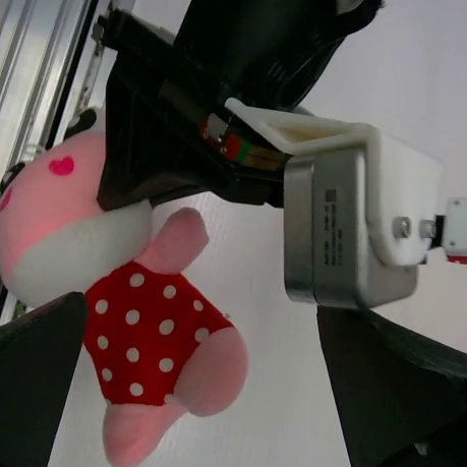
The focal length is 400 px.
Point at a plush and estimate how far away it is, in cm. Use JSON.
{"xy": [168, 355], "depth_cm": 21.6}
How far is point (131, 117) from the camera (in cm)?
18.9
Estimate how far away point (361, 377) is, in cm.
10.3
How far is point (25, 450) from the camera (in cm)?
10.1
